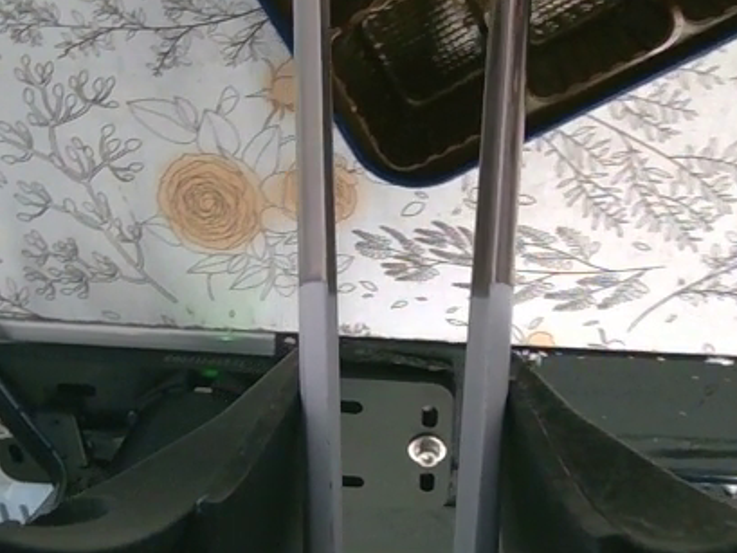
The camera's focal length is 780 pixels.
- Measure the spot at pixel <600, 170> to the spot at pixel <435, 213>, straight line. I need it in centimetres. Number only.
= 6.0
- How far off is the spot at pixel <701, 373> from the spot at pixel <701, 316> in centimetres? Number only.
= 2.7
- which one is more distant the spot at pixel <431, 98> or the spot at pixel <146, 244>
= spot at pixel <146, 244>
